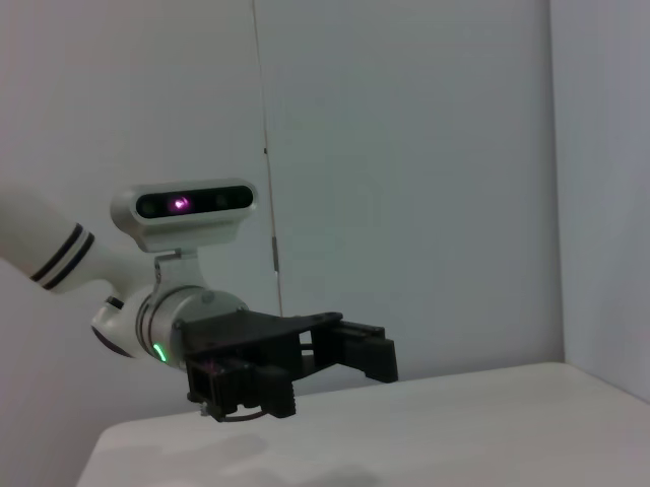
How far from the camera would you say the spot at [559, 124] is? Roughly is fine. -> Maybe 760 mm.
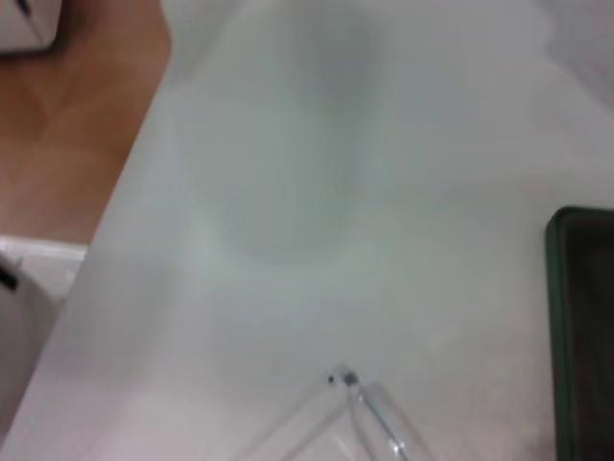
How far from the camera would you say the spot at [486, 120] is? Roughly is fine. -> Maybe 308 mm.
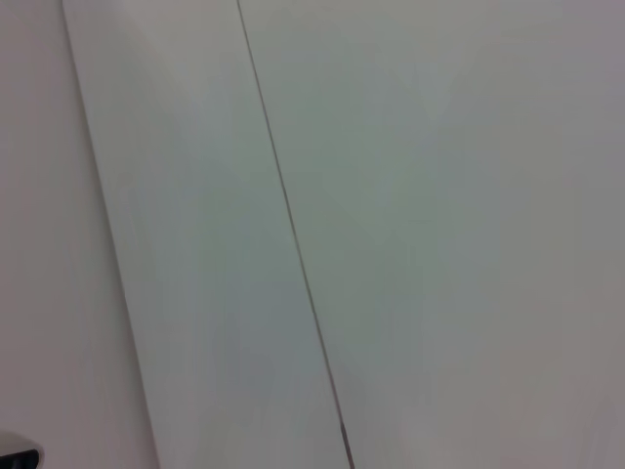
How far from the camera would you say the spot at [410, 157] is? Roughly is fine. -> Maybe 511 mm.
